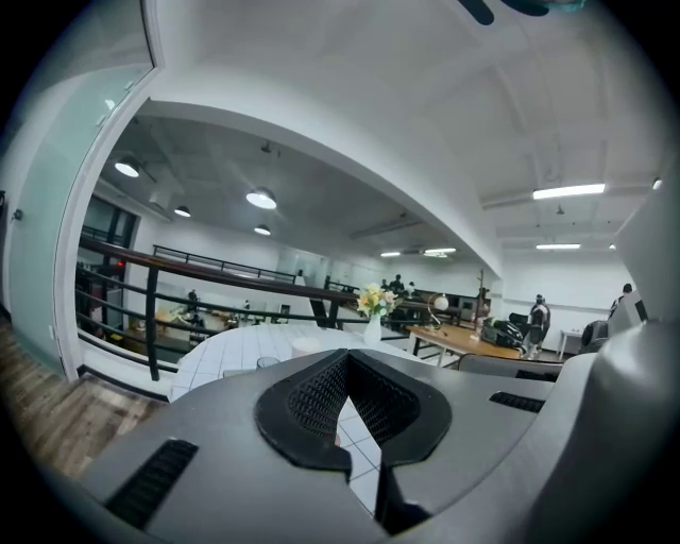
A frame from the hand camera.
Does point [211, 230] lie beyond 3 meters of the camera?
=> yes
